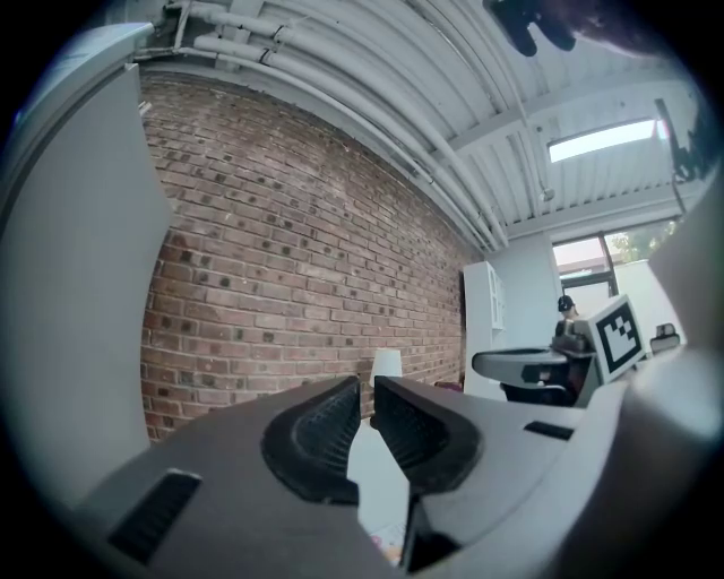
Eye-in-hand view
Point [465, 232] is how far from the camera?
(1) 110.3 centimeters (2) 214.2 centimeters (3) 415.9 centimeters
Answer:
2
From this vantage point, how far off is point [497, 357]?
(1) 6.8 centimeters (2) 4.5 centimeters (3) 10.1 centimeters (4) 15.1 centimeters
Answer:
4
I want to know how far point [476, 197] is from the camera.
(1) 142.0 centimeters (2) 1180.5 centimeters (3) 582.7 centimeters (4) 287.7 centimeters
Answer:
1
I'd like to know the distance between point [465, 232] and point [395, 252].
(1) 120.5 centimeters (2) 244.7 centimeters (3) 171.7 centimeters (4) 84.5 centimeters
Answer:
3
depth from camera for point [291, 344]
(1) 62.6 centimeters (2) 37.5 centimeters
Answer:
1
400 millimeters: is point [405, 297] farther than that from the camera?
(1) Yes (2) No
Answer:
1
